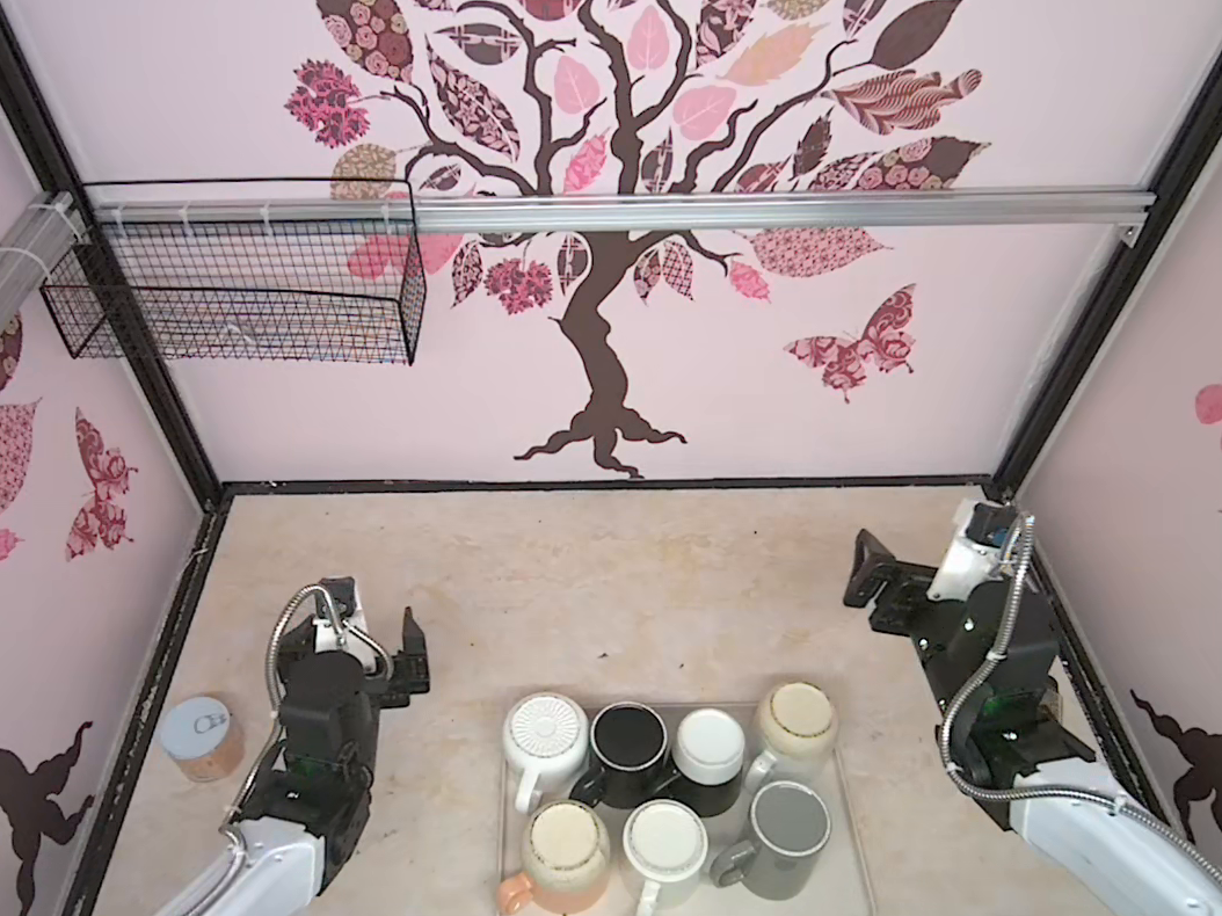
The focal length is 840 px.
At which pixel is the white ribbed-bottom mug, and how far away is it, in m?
(546, 736), 0.880 m
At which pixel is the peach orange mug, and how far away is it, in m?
(567, 843), 0.801 m
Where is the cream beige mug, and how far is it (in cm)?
(795, 720), 88.9 cm
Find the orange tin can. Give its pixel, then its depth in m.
(199, 734), 0.919 m
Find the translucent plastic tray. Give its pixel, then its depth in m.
(835, 903), 0.855 m
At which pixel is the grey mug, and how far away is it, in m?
(791, 823), 0.792 m
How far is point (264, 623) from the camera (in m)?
1.09
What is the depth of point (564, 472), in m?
1.25
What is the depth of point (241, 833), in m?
0.59
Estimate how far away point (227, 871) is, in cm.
53.5
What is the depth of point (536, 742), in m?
0.88
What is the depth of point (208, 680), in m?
1.03
